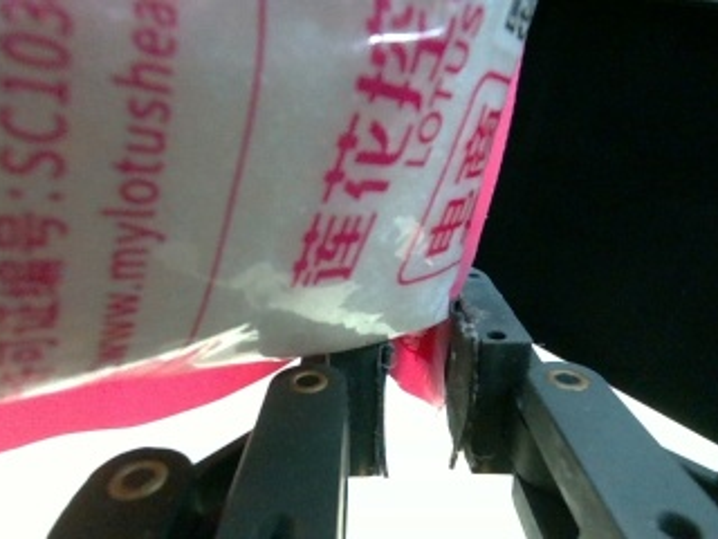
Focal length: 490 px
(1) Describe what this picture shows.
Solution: A black two-fingered gripper is at the edge of a shiny white and pink plastic package with printed text, above a bright white surface with a black area behind.
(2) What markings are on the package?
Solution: It has pink Chinese characters, Latin letters and thin lines printed on a pale background.
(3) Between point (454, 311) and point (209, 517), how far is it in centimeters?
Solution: 4.9
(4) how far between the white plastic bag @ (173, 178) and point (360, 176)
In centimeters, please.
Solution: 2.1
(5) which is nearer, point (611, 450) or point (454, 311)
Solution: point (611, 450)
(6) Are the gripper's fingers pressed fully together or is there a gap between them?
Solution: There is a gap between them, with a bit of pink material in it.
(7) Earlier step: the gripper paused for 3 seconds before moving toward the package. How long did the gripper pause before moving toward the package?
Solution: 3 seconds
